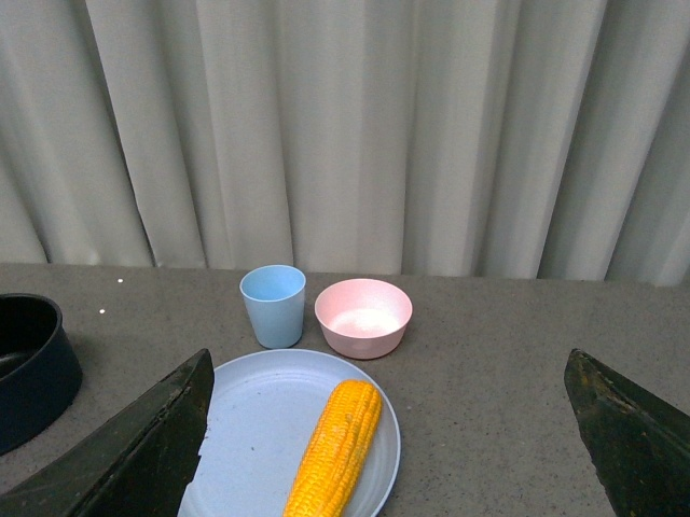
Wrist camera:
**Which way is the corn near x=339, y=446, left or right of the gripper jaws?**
left

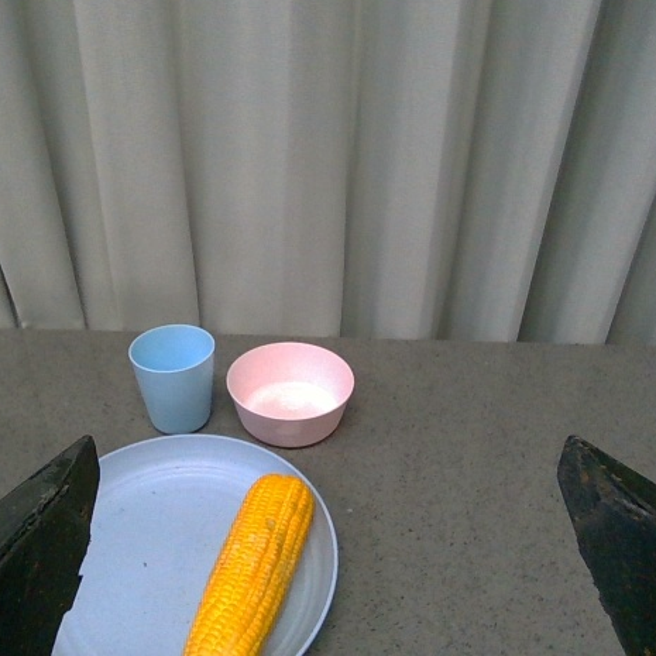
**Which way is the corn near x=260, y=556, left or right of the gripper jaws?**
left

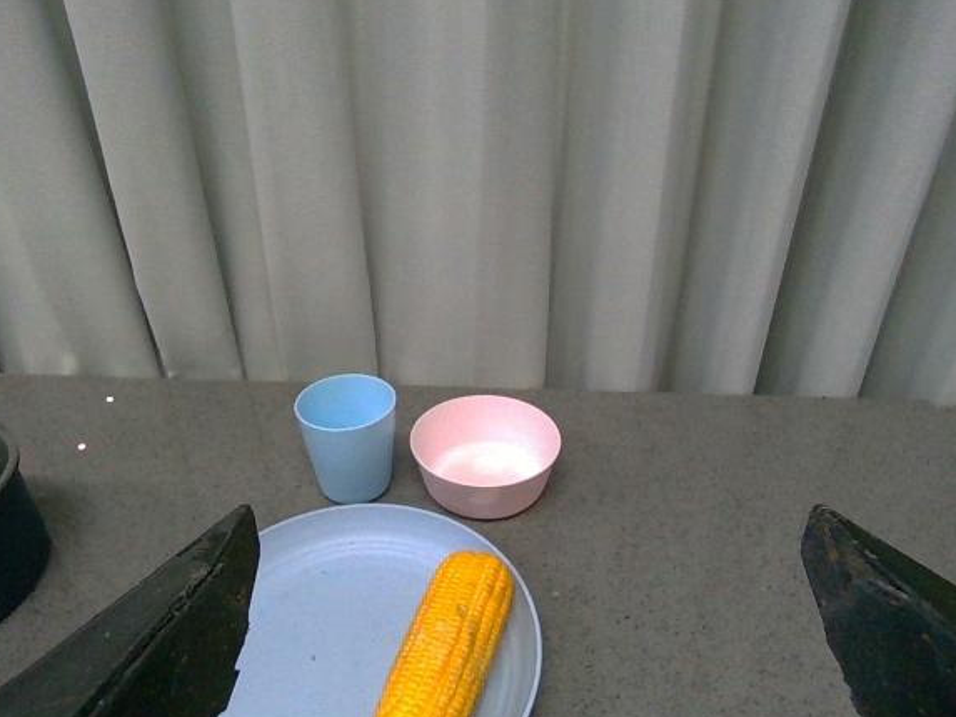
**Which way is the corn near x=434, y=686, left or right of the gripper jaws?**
left

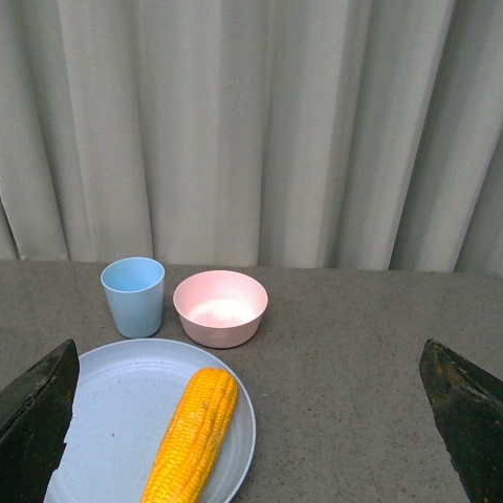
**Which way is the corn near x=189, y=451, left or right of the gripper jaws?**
left

